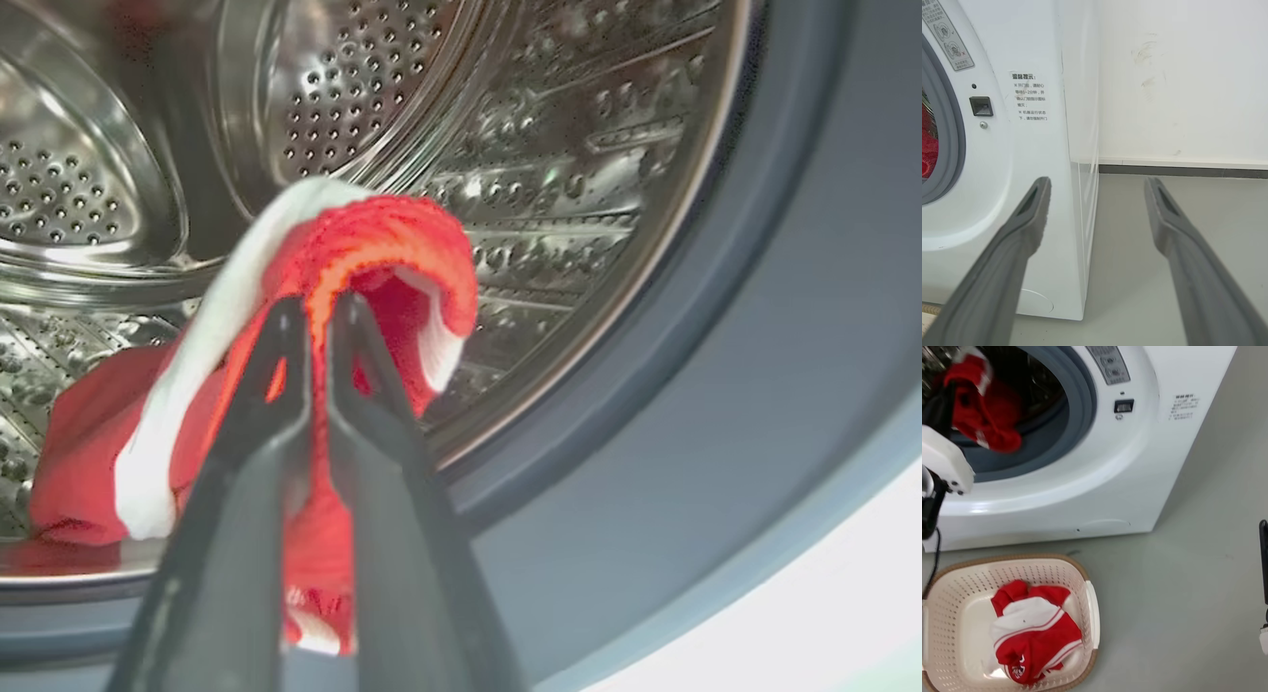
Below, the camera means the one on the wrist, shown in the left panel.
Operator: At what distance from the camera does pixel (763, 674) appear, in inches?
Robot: About 11.1 in from the camera.
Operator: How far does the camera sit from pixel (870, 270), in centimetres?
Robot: Pixel (870, 270) sits about 18.1 cm away.
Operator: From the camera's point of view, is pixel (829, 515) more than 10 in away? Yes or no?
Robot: no
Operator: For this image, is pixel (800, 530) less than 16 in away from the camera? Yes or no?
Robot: yes
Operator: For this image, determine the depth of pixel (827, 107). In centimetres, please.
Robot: Maybe 17.8 cm.
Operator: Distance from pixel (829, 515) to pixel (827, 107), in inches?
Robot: About 4.2 in.
